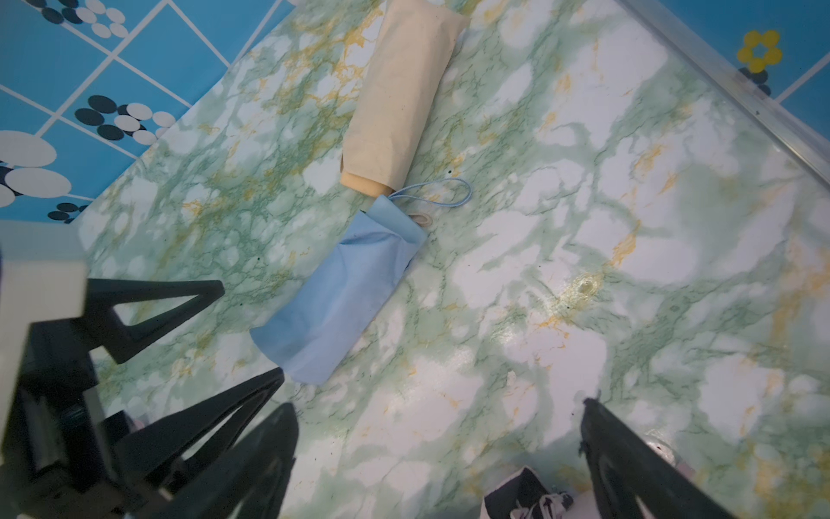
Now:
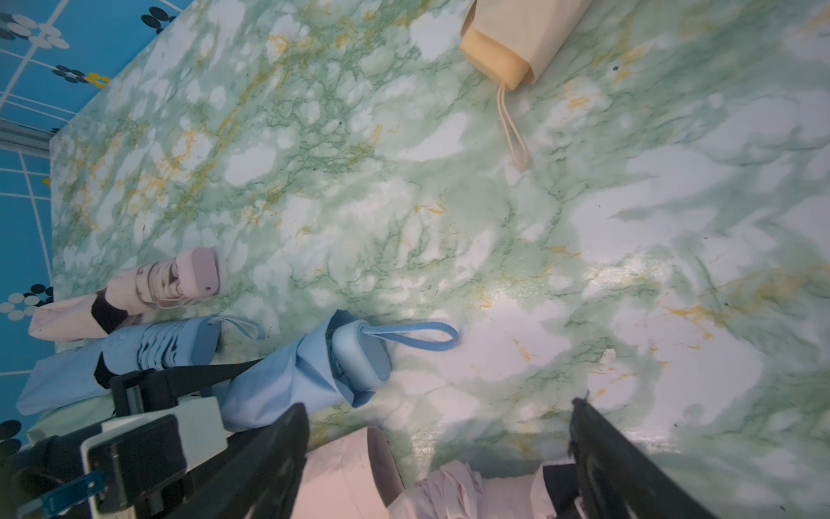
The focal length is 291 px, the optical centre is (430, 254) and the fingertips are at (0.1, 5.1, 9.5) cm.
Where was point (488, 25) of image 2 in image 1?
[353, 167]
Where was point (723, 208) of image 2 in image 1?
[542, 243]
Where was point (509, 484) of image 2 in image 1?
out of view
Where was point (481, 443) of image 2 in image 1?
[442, 505]
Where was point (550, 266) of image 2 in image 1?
[450, 321]
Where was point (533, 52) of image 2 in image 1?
[388, 178]
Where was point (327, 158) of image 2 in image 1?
[252, 291]
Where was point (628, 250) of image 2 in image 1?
[497, 290]
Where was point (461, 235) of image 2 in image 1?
[378, 320]
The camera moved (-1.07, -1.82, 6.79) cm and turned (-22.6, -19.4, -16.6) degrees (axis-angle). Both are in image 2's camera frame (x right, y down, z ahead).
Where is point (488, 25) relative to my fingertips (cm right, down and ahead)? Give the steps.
In image 1: (353, 167)
Lens distortion: small, but non-square pixels can throw off triangulation
Depth by eye ≈ 19.0 cm
Right of the camera ≈ 3.7 cm
Down from the camera ≈ -14.0 cm
Offset = (right, down, depth) − fingertips = (3.7, -14.0, 19.0) − (0.1, 5.1, 9.5) = (3.6, -19.1, 9.5) cm
Between the fingers? no
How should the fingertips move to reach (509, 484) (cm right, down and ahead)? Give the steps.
In image 1: out of view, so can't triangulate
Depth by eye ≈ 17.6 cm
Right of the camera ≈ 4.8 cm
Down from the camera ≈ 13.1 cm
Offset = (right, down, depth) − fingertips = (4.8, 13.1, 17.6) − (0.1, 5.1, 9.5) = (4.7, 8.0, 8.1) cm
Between the fingers? no
